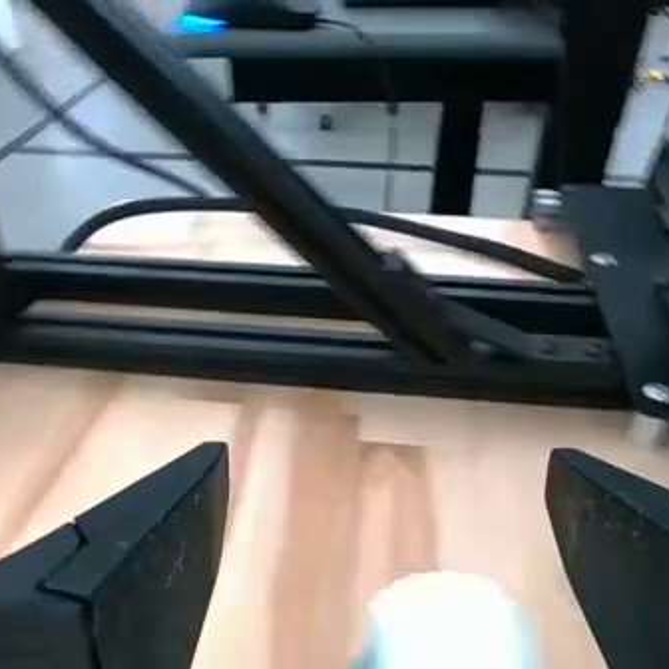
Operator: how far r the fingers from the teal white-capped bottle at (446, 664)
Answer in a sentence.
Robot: The straight-line distance between the gripper tips and the teal white-capped bottle at (446, 664) is 0.031 m.
